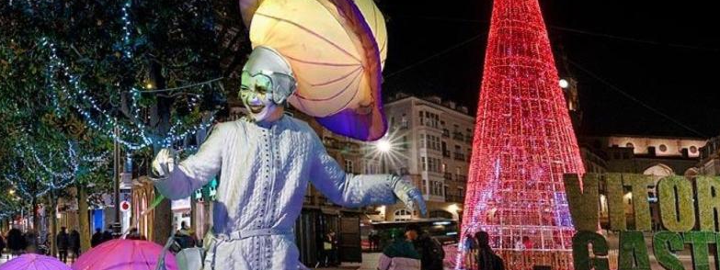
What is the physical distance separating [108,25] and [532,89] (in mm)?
10739

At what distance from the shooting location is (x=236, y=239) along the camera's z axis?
3.81 metres

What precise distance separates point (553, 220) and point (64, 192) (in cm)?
3594

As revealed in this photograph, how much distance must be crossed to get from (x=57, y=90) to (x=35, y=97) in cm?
170

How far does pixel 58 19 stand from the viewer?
580 inches

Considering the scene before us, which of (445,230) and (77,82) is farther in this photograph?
(445,230)

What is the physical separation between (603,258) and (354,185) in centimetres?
1228

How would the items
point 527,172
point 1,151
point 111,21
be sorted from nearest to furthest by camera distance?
point 111,21, point 527,172, point 1,151

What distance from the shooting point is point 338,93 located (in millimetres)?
4471

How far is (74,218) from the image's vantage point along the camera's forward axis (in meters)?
78.0

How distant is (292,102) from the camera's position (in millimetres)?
4415

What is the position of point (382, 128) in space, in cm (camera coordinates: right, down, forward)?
(14, -4, 466)

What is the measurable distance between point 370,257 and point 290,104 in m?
38.7

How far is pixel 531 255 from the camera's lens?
67.7 feet

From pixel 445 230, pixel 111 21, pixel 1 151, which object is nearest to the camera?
pixel 111 21

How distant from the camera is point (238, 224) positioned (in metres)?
3.85

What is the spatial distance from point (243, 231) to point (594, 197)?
43.5ft

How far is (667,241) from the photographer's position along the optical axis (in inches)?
600

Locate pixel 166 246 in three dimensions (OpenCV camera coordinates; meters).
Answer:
(-0.94, 0.54, 3.79)

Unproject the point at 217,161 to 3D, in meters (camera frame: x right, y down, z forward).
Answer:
(-0.72, 0.13, 3.96)

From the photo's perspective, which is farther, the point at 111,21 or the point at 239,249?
the point at 111,21

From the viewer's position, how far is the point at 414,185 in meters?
3.97

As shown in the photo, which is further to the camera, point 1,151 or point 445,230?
point 445,230
